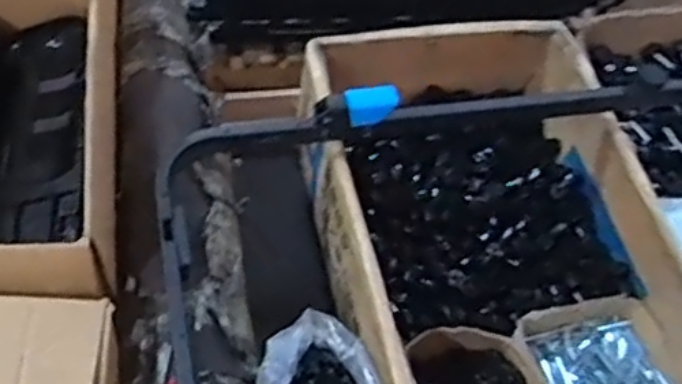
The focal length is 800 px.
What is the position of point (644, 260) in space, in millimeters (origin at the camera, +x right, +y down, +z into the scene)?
(332, 77, 951)

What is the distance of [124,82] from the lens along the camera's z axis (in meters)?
0.923

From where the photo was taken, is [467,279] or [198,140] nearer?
[198,140]

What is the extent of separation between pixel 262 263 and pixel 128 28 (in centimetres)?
37.4

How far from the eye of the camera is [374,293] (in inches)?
32.65

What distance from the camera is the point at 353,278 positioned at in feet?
2.845

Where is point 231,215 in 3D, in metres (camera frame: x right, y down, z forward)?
(-0.118, 0.025, 0.847)

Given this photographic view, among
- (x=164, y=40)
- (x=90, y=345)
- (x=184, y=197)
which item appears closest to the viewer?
(x=90, y=345)

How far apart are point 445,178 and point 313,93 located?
21.4 cm

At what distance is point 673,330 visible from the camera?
91.9cm

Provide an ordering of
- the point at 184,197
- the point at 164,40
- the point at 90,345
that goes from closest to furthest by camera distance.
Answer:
the point at 90,345 → the point at 184,197 → the point at 164,40

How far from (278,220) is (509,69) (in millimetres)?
365

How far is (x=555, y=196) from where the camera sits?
1.055m

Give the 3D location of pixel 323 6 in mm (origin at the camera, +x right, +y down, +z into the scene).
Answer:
(-49, -471, 2069)

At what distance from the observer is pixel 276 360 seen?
770mm

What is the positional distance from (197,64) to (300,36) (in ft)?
3.496

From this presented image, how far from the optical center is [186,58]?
0.980 m

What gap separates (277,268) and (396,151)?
23.5 cm

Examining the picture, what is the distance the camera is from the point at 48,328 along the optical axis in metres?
0.670

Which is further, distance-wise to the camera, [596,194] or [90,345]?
[596,194]

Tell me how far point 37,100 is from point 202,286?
0.429 meters

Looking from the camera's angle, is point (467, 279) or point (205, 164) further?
point (467, 279)

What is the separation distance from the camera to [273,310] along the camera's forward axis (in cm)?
113.1
